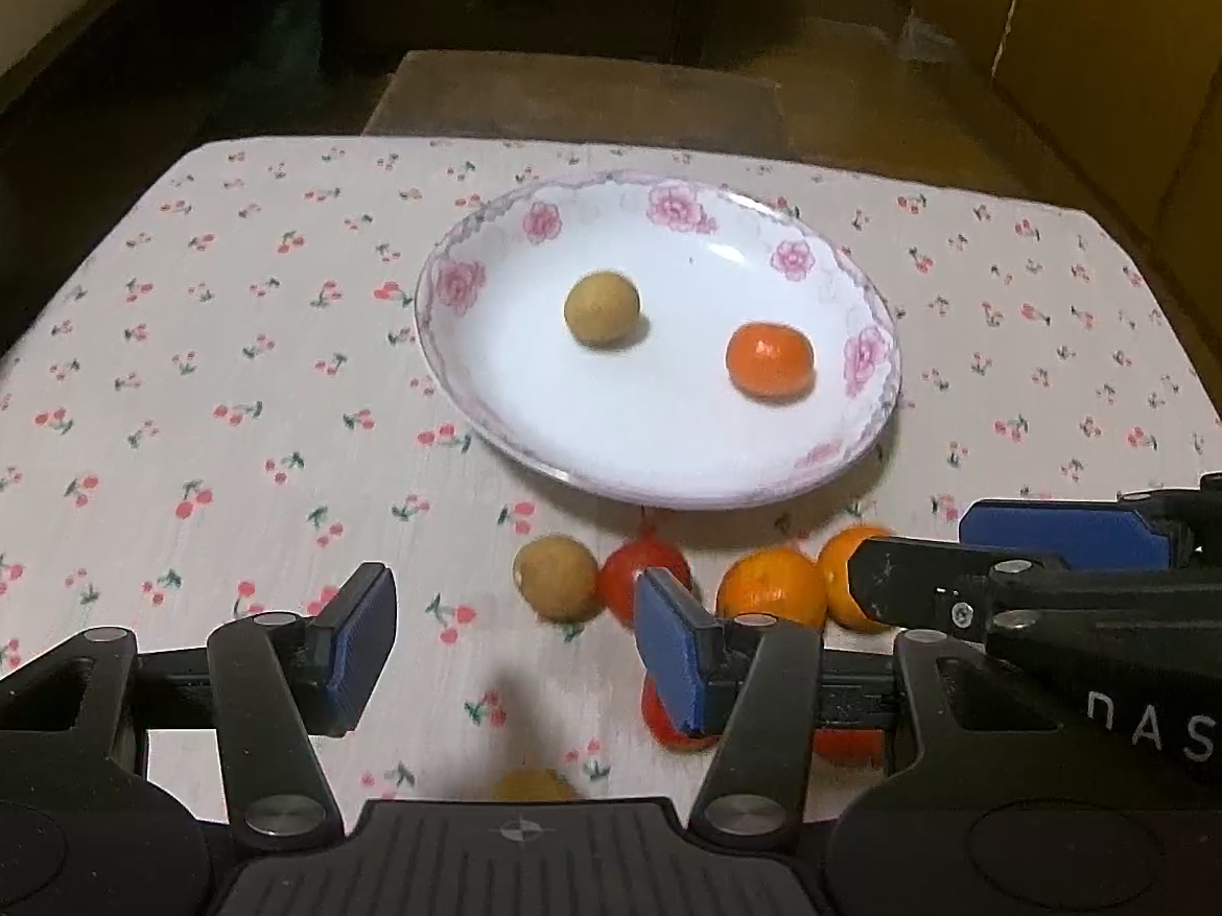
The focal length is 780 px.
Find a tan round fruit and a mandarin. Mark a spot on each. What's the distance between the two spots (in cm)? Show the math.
Tan round fruit: pixel (602, 311), depth ≈ 30.0 cm
Mandarin: pixel (771, 360), depth ≈ 28.5 cm
Difference across the image ≈ 6.6 cm
Depth difference = 30.0 - 28.5 = 1.5 cm
Total distance = sqrt(difference across the image^2 + depth difference^2) = sqrt(6.6^2 + 1.5^2) = 6.8 cm
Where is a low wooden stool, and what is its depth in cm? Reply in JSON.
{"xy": [576, 97], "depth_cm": 50.6}
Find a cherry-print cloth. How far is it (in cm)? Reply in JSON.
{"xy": [189, 369], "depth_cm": 30.9}
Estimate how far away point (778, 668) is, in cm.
8.9
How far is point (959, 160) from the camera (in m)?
1.007
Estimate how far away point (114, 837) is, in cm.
5.3
